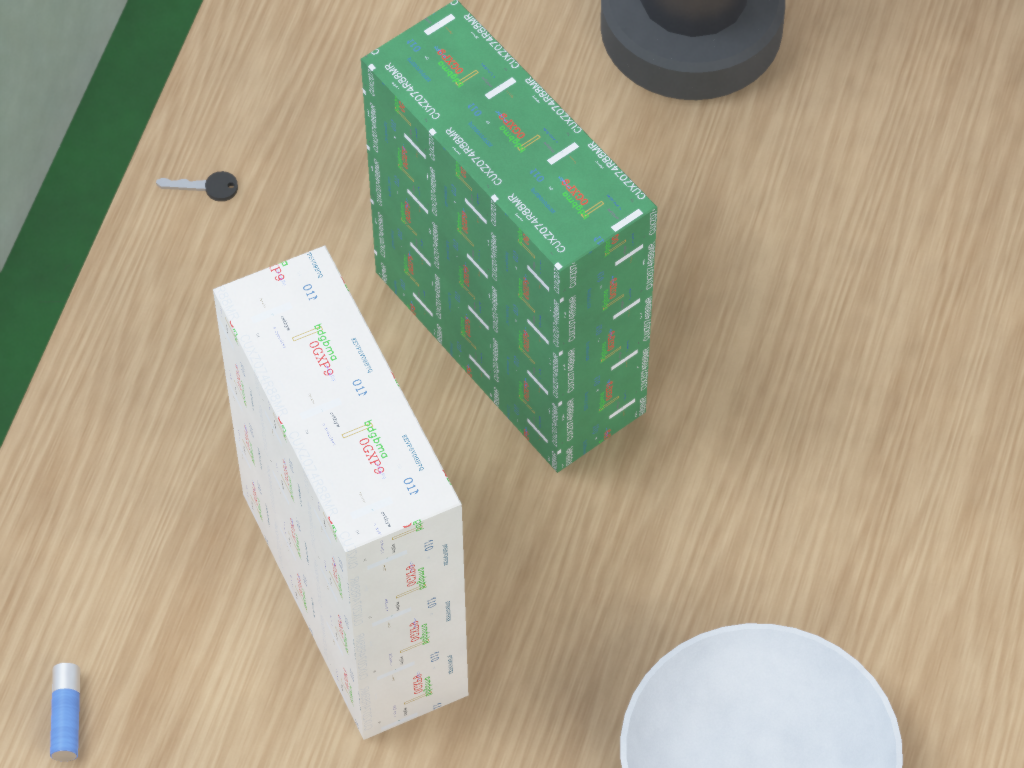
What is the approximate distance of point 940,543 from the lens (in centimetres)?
183.7

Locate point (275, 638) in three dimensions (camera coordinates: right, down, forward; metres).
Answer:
(-0.124, 0.134, 1.810)

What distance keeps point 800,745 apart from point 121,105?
3.915ft

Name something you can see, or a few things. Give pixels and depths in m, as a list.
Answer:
- key (210,185): 1.952 m
- box (346,490): 1.617 m

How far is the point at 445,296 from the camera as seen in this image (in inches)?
72.81

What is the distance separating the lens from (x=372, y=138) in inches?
71.06

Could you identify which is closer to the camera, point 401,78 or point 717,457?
point 401,78

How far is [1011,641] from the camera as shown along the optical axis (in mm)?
1807

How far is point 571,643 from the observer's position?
1.808 meters

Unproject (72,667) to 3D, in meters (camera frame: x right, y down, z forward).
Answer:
(-0.228, 0.147, 1.787)

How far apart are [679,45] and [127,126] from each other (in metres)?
0.914

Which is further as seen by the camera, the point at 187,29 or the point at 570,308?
the point at 187,29

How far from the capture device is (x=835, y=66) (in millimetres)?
1997

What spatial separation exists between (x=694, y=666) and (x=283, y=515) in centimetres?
22.6

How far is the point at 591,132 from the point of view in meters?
1.974

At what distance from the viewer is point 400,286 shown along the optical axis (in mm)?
1903

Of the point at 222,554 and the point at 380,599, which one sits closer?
the point at 380,599

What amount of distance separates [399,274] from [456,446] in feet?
0.335
